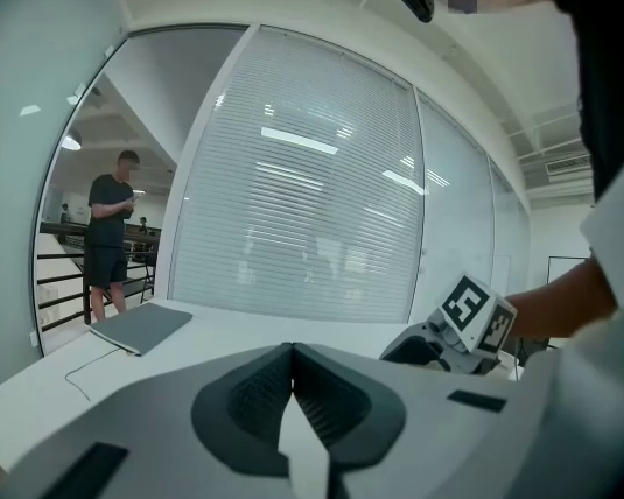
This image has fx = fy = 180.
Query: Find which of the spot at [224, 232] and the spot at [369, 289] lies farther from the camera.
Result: spot at [369, 289]
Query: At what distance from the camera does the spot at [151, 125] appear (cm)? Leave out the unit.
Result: 114.6
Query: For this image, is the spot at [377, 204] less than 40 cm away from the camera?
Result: no
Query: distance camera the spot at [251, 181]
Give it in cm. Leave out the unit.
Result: 59.1
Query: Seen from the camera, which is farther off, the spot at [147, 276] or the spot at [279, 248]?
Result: spot at [147, 276]
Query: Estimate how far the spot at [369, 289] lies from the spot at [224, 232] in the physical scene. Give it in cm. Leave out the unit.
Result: 62.0
